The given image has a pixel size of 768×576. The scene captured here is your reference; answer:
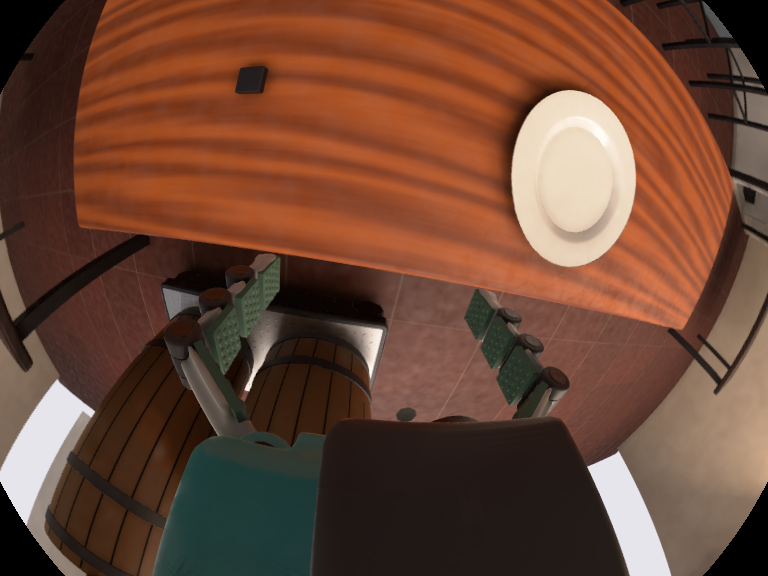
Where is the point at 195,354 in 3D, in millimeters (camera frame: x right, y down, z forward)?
(-58, 21, 64)

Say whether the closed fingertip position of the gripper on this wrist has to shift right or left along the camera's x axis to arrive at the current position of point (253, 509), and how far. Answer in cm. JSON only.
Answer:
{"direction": "left", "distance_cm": 1.6}

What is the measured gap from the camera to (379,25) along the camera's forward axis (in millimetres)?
188

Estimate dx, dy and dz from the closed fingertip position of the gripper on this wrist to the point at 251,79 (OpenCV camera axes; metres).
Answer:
(-0.148, -0.239, 0.051)

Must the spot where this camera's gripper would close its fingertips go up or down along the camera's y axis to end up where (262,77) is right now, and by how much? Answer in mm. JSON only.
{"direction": "up", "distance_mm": 240}

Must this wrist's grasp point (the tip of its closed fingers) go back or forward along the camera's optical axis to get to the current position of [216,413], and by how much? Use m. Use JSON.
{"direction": "back", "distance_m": 0.095}

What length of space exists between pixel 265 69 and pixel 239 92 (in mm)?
40

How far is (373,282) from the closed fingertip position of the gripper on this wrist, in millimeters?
736

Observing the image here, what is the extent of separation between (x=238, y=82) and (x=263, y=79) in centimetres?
3.1

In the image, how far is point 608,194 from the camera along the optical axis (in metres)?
0.280

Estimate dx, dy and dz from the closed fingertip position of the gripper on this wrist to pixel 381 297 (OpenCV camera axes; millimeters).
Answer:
(-5, 33, 764)

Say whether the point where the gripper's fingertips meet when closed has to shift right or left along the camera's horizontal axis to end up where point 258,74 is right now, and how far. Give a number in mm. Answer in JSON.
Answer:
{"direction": "left", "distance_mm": 139}

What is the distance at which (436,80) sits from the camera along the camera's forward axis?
22.6 centimetres

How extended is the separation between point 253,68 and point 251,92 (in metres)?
0.031

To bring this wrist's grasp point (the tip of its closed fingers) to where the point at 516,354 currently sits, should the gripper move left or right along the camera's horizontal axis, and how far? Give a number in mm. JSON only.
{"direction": "right", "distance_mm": 62}

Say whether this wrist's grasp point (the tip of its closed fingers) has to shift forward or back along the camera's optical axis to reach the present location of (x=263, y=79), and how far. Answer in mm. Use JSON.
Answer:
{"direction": "forward", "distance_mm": 57}

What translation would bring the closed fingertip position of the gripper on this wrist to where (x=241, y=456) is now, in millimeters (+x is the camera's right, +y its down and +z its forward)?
(-20, 27, -118)

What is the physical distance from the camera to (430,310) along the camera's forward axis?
0.948m

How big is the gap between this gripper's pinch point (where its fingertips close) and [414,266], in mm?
195

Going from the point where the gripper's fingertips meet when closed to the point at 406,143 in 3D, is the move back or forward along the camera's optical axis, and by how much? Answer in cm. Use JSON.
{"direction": "forward", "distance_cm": 11.4}
